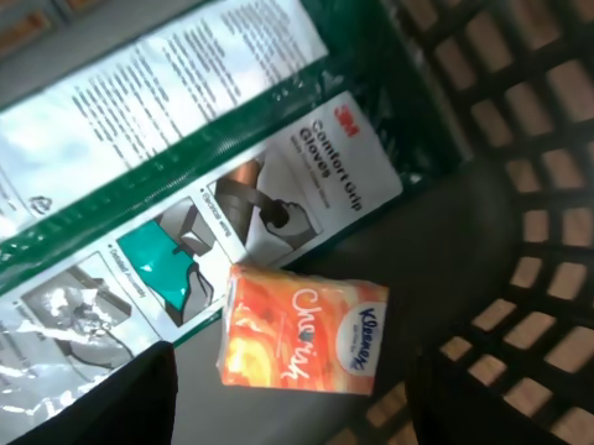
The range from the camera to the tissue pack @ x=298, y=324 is 18 cm.
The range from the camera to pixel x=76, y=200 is 18 cm.
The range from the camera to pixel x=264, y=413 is 20 cm.
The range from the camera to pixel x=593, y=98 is 16 cm.
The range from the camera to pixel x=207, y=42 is 19 cm.
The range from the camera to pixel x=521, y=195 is 21 cm.
